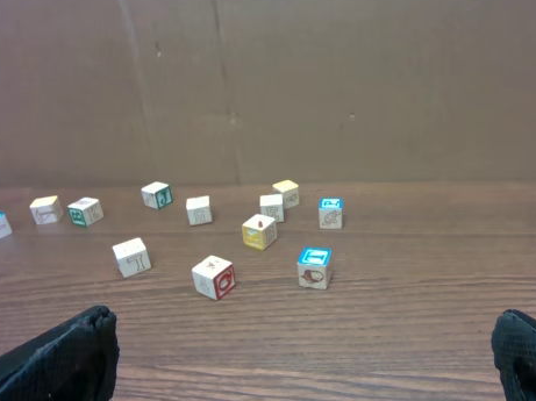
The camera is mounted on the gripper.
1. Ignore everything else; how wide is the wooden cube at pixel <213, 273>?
0.046 metres
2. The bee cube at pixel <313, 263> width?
0.034 metres
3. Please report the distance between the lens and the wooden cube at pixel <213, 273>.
0.377 metres
